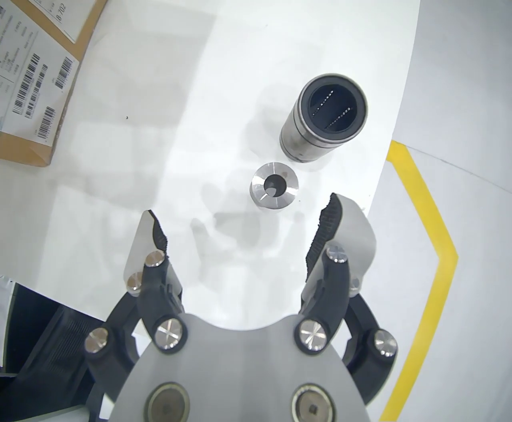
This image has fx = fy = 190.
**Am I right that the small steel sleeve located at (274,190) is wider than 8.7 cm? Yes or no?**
No.

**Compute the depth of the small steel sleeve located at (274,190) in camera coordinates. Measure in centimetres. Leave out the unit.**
15.6

